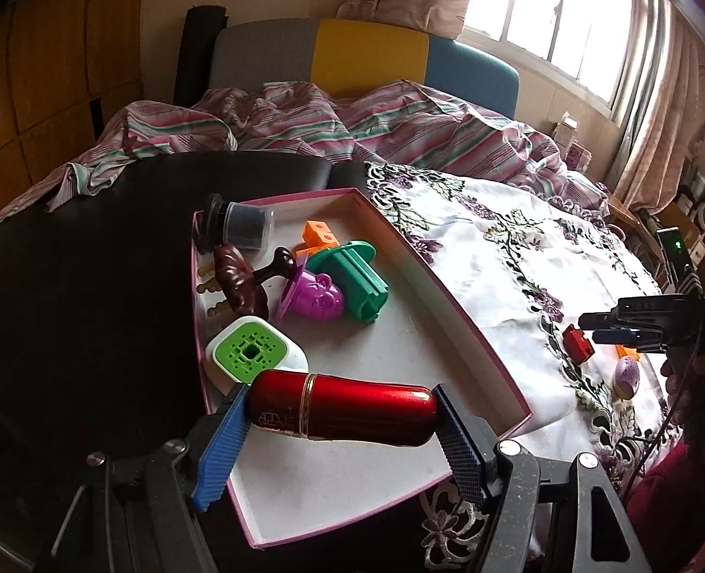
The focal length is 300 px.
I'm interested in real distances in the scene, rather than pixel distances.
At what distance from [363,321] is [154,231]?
27.9 cm

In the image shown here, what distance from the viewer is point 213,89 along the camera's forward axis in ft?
2.664

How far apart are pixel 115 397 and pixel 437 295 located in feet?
0.904

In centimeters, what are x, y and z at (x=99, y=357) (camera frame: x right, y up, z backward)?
(-21.5, -5.7, -17.8)

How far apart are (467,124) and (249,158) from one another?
52.0 centimetres

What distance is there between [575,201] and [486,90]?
55.5cm

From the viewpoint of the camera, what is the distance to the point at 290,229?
1.031ft

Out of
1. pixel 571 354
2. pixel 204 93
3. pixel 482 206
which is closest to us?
pixel 571 354

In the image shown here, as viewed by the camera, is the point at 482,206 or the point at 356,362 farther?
the point at 482,206

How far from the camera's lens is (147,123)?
513 millimetres

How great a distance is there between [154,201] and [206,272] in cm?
27.3

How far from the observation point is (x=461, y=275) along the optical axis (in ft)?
1.019

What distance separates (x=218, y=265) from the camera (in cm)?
18.2

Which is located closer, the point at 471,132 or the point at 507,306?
the point at 507,306

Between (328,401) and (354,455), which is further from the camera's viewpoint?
(354,455)

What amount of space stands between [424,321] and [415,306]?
17 mm

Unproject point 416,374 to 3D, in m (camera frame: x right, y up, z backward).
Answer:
(0.048, -0.064, -0.210)

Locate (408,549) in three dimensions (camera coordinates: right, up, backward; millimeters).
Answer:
(37, -159, -125)

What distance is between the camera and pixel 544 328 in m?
0.276

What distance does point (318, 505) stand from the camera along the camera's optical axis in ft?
0.445

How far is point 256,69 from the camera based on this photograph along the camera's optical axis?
0.784 metres

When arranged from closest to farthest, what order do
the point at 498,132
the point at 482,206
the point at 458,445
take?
the point at 458,445 < the point at 482,206 < the point at 498,132

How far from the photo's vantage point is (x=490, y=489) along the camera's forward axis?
0.056m
